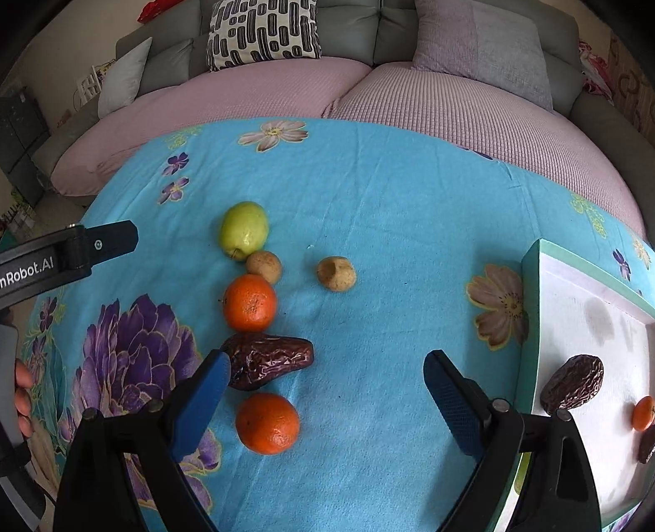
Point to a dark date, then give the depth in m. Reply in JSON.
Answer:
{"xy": [268, 361], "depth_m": 0.128}

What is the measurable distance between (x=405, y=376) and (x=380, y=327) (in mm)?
35

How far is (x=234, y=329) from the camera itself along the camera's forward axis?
14.7cm

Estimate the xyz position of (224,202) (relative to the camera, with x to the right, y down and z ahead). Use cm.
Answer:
(-9.9, -6.3, 22.8)

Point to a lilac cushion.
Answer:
[476, 42]

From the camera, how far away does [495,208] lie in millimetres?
206

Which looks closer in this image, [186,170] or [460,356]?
[460,356]

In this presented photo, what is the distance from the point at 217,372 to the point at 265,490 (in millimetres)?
88

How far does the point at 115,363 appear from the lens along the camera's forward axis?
0.469 feet

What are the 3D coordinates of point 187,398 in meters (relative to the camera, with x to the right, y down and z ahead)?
(-0.047, 0.044, 0.068)

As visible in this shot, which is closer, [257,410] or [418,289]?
[257,410]

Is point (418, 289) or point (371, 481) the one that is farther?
point (418, 289)

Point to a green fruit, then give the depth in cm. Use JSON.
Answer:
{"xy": [244, 229], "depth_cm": 17.8}

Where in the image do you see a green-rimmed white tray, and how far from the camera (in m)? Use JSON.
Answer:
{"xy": [534, 329], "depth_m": 0.120}

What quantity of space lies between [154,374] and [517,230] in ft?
1.08

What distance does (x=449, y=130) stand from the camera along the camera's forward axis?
30.9 centimetres

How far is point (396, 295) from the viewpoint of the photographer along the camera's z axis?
167 millimetres

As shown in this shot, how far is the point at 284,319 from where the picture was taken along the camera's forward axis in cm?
16.4

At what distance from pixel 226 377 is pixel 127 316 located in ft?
0.47

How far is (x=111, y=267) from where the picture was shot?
19.5 cm

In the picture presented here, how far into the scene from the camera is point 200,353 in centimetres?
15.1
